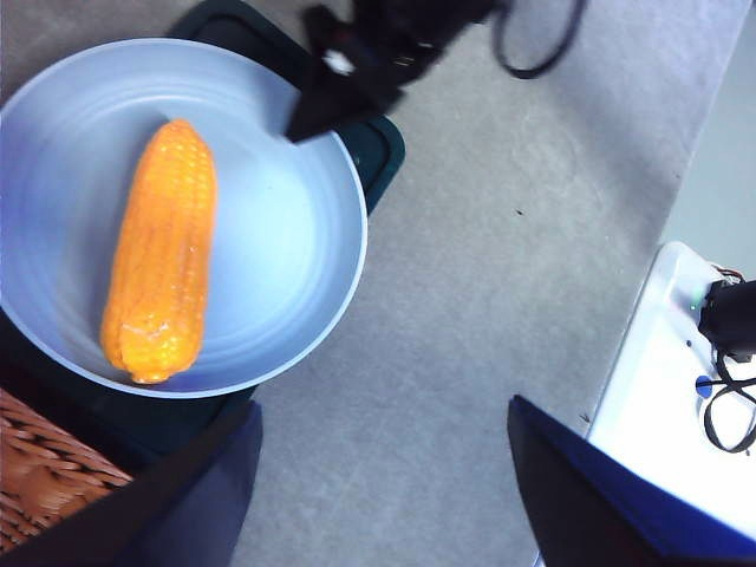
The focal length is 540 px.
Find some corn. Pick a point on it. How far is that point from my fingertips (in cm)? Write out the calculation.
Where the fingertips would meet: pixel (391, 413), depth ~ 12.3 cm
Corn: pixel (154, 319), depth ~ 25.3 cm
Ahead = object depth - fingertip depth = 25.3 - 12.3 = 13.0 cm
Right of the fingertips ~ -11.0 cm
Down from the fingertips ~ -1.3 cm
Total distance = sqrt(ahead**2 + right**2 + down**2) = sqrt(13.0**2 + (-11.0)**2 + (-1.3)**2) = 17.1 cm
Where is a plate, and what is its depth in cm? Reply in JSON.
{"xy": [289, 239], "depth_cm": 34.2}
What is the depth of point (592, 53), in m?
0.486
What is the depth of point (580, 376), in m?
0.412
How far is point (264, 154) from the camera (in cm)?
34.6
